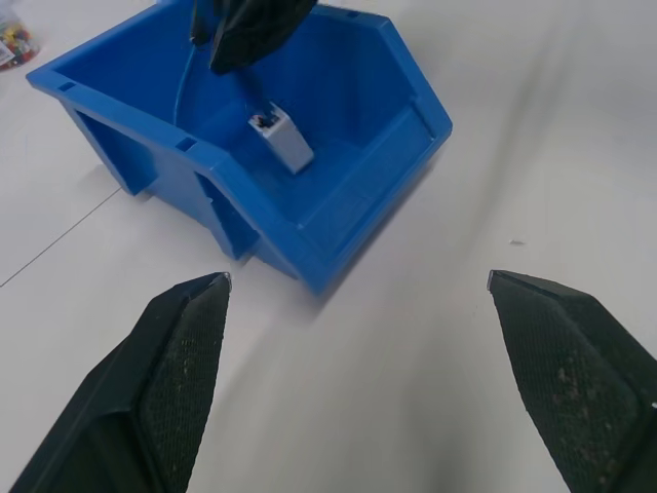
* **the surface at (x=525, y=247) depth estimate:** 189 millimeters
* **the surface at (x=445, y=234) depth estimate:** 202 millimeters
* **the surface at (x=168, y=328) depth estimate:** 70 millimeters
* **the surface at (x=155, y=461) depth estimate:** 61 millimeters
